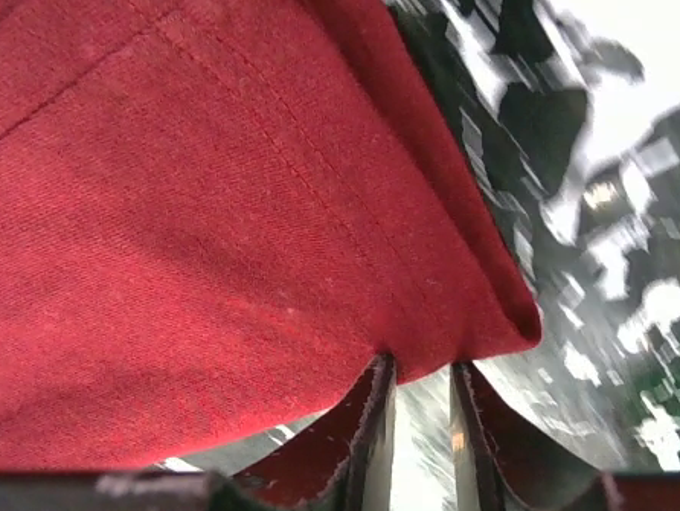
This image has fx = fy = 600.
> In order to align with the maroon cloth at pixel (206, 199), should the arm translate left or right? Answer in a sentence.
To line up with the maroon cloth, the gripper must shift left.
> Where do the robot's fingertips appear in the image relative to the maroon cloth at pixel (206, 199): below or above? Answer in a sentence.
In the image, the robot's fingertips are below the maroon cloth at pixel (206, 199).
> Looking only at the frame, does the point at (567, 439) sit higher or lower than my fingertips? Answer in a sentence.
The point at (567, 439) is lower in the frame.
